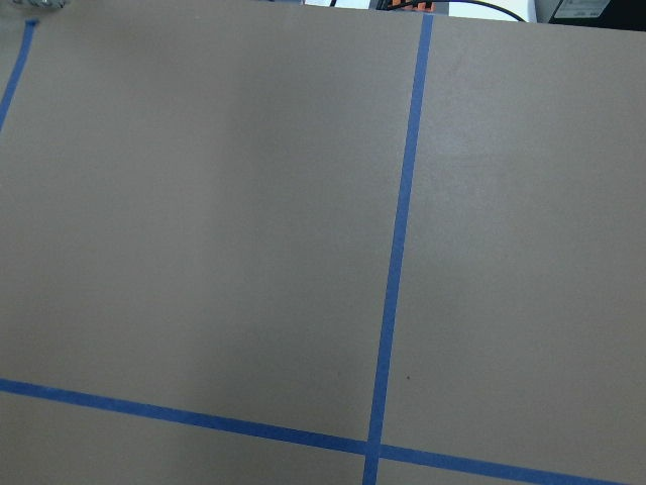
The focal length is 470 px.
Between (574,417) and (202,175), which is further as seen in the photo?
(202,175)

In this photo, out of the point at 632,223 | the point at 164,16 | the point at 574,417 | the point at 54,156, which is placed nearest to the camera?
the point at 574,417

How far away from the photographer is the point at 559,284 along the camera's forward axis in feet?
1.248

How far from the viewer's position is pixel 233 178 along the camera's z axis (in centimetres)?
42.3

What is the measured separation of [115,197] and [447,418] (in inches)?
13.49

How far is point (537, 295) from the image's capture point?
37.9 centimetres

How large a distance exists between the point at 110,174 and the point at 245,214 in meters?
0.135

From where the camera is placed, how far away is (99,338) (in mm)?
393

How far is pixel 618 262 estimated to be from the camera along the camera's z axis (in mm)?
382

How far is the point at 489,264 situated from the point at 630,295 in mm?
113

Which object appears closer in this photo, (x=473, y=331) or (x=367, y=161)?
(x=473, y=331)

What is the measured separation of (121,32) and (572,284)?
1.593 feet

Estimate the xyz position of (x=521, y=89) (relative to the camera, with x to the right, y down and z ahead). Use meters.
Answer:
(0.182, -0.139, 0.426)

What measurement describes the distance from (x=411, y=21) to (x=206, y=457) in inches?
16.94

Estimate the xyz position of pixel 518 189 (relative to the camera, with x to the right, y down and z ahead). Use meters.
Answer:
(0.169, -0.044, 0.403)

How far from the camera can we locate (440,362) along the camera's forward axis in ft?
1.217

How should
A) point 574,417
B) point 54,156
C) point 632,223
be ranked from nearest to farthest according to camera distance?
point 574,417 < point 632,223 < point 54,156

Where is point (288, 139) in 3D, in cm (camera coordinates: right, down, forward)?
(-3.2, -9.3, 42.9)

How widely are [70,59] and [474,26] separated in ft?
1.317

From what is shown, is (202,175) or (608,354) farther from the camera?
(202,175)

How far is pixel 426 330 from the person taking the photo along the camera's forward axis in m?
0.378

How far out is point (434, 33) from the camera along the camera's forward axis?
447 millimetres

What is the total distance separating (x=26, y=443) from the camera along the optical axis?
0.375m
